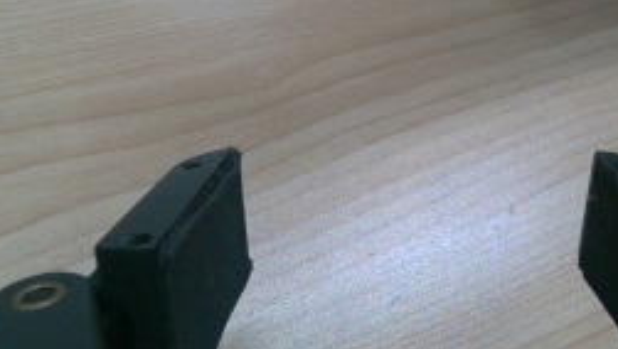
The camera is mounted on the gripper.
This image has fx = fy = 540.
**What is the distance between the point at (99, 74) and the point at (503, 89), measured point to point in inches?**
5.3 in.

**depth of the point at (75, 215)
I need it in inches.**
5.9 in.

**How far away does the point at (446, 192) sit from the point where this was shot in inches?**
6.4 in.

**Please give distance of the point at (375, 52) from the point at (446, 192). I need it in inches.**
2.4 in.

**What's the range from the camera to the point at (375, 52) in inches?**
7.6 in.

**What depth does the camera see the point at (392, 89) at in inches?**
7.3 in.

